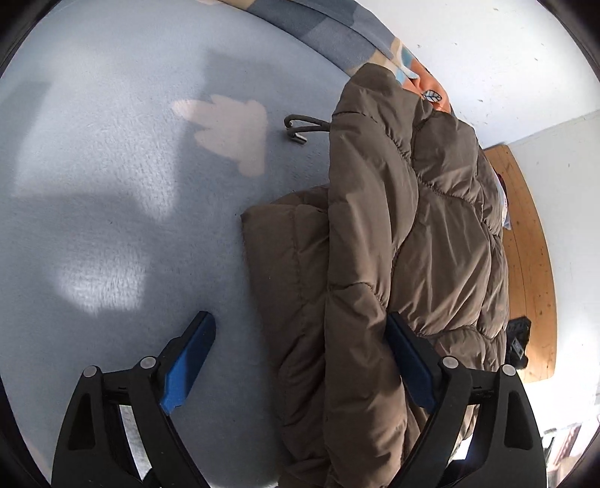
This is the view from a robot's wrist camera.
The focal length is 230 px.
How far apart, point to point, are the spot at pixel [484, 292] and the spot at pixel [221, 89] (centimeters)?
approximately 26.3cm

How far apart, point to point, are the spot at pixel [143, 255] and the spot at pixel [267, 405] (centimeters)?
approximately 10.7cm

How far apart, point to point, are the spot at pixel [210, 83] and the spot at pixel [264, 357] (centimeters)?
approximately 20.7cm

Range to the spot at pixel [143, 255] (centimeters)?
approximately 9.5cm

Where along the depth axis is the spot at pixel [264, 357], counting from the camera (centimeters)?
approximately 12.2cm

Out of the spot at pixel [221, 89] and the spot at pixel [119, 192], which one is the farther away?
the spot at pixel [221, 89]

